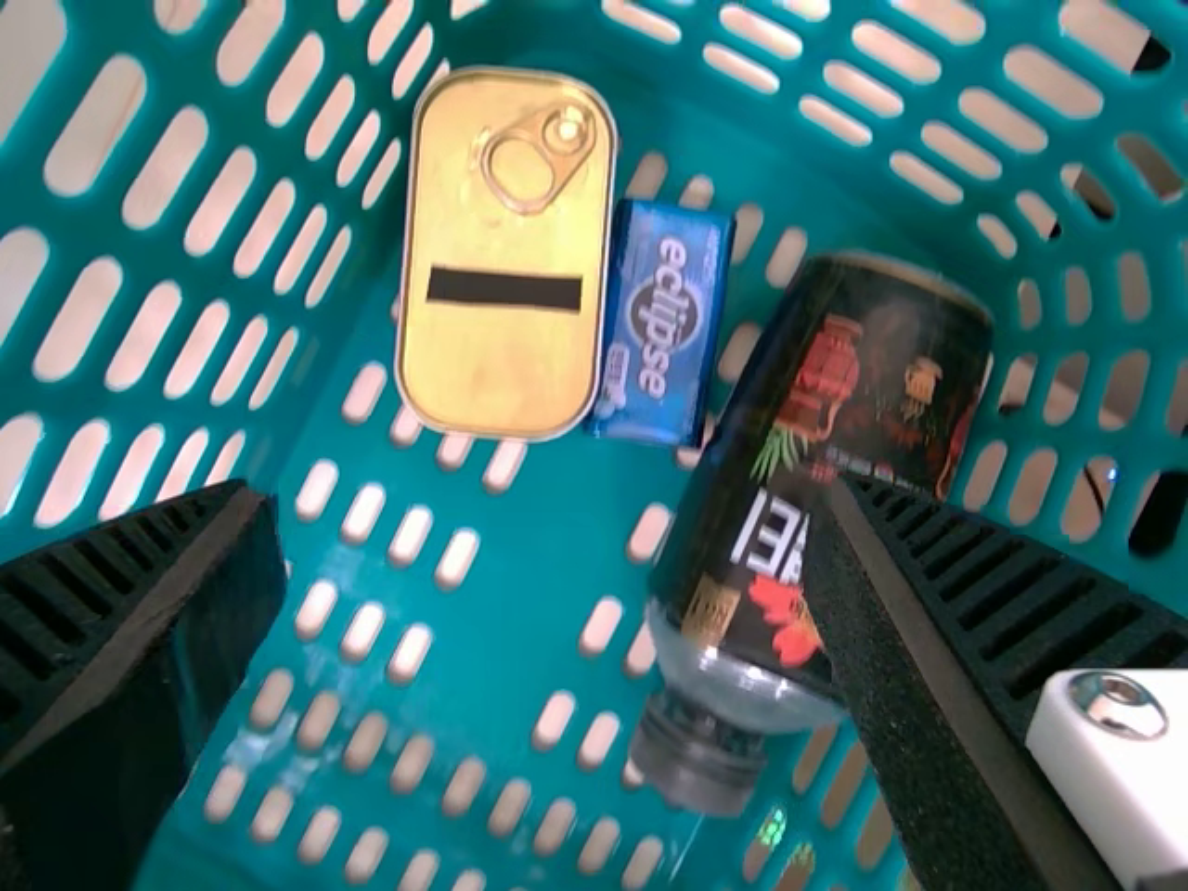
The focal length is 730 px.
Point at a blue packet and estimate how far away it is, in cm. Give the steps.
Location: (637, 381)
Opposite edges: (643, 441), (678, 208)
Span in pixels = sqrt((678 - 643)**2 + (441 - 208)**2) = 236 px
Physical span ~ 7.5 cm
Distance from the camera = focal length * physical span / span in pixels = 730 * 7.5 / 236 = 23.2 cm
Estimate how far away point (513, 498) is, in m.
0.252
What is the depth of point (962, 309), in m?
0.198
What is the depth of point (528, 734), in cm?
25.4
